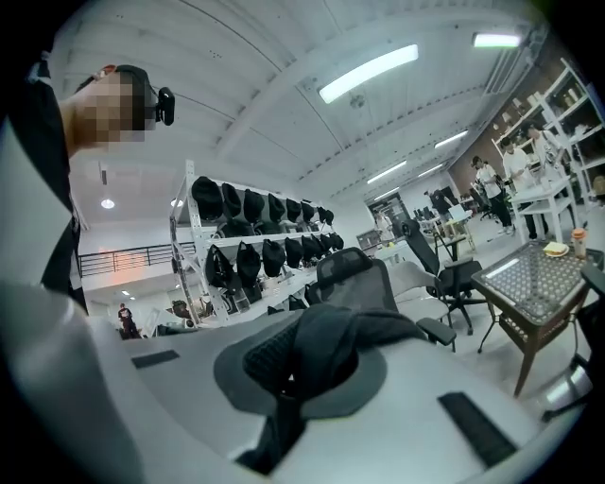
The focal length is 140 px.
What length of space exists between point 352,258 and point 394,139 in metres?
3.530

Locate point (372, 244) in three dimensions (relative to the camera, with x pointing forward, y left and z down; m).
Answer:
(5.459, -2.743, 0.123)

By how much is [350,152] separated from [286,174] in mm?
1394

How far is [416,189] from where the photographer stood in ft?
14.970

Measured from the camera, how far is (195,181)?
0.646m

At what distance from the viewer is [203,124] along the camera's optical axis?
1.150 metres

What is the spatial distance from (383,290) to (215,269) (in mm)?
942

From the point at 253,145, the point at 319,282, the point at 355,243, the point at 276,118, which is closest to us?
the point at 319,282

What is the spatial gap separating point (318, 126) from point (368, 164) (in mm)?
2326

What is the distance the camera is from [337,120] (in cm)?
183.1

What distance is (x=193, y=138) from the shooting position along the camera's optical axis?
123.6 cm

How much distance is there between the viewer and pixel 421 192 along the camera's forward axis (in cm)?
447.4

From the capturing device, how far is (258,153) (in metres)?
1.979

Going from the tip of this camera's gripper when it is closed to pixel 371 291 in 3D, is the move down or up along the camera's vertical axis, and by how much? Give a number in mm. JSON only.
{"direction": "down", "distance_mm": 264}

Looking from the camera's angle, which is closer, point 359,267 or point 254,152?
point 359,267

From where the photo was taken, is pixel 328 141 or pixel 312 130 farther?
pixel 328 141

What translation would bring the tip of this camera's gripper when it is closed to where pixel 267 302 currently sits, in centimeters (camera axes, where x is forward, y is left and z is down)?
(70.0, 22.3, 32.0)

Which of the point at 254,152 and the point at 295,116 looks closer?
the point at 295,116

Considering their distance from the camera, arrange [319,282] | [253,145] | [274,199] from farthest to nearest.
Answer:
[253,145]
[274,199]
[319,282]

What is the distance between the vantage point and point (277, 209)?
1.155m

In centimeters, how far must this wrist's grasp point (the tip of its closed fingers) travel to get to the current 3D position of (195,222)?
79.9

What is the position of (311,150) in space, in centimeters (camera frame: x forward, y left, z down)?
(239.1, -11.6, -168.6)

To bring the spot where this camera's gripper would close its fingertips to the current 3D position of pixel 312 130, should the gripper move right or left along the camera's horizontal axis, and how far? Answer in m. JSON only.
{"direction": "right", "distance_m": 0.121}

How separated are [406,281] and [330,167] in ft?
8.618

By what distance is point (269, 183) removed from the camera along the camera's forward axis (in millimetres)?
2731

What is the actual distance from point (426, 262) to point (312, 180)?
275.8 centimetres

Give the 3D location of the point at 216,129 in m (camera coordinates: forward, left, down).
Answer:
(1.307, 1.074, -1.357)
